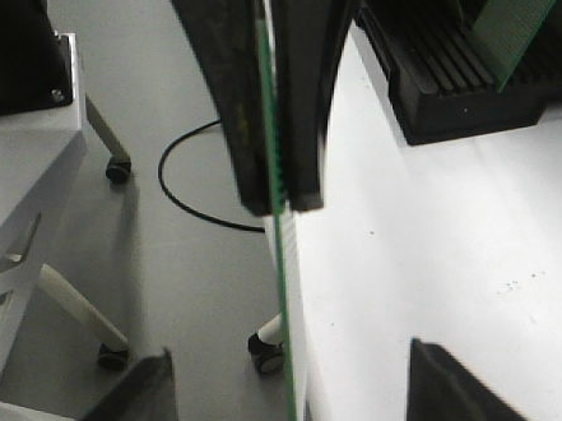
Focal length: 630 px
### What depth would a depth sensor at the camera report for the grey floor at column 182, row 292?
It's roughly 1270 millimetres from the lens.

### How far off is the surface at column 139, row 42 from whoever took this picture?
The surface at column 139, row 42 sits about 1769 millimetres away.

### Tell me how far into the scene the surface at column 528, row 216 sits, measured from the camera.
Close to 393 millimetres.

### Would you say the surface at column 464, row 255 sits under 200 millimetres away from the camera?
no

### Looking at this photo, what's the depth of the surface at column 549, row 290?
Its depth is about 359 millimetres.

